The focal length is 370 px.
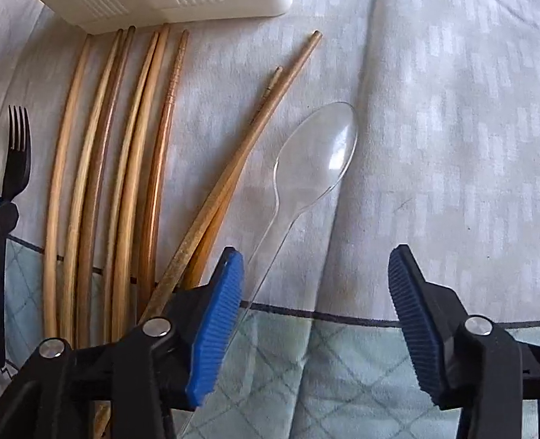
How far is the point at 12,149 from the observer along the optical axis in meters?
0.185

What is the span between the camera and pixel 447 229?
13.2cm

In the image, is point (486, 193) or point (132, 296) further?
point (132, 296)

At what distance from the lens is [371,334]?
0.446 feet

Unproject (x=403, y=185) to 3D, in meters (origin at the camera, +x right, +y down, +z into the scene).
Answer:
(0.053, -0.013, 0.137)

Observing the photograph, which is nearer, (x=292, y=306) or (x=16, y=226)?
(x=292, y=306)

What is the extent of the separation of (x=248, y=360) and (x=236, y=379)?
11mm

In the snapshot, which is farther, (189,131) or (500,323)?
(189,131)

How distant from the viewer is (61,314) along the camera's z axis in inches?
6.60

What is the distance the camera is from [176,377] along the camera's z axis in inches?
2.87

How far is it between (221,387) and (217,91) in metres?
0.133

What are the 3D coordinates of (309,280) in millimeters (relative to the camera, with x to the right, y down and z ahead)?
(15, 25, 144)

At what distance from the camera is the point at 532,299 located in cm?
12.1

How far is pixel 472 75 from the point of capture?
5.25 inches

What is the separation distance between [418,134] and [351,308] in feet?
0.247

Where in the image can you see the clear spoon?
[319, 150]

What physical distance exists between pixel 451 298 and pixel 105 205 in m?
0.156

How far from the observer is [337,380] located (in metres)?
0.138
